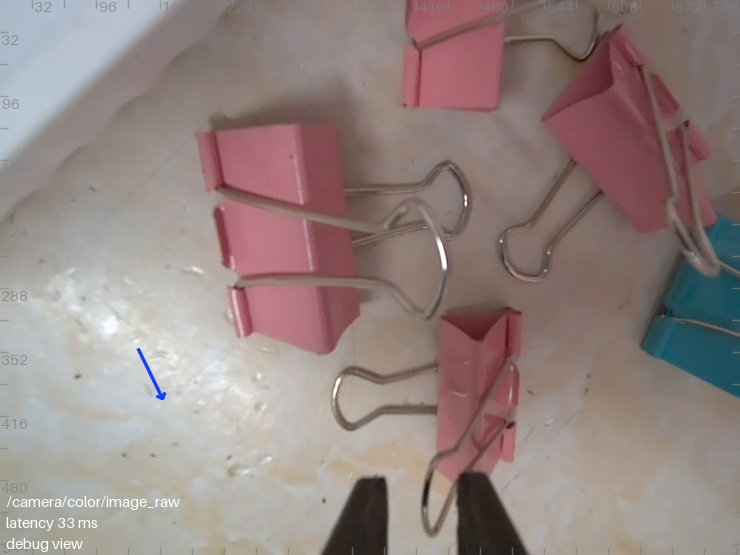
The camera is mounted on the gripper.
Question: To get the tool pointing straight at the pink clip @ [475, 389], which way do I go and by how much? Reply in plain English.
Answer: Needs 16 mm to the right and 0 mm up to point at the pink clip @ [475, 389].

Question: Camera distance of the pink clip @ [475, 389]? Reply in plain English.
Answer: Somewhere near 127 mm.

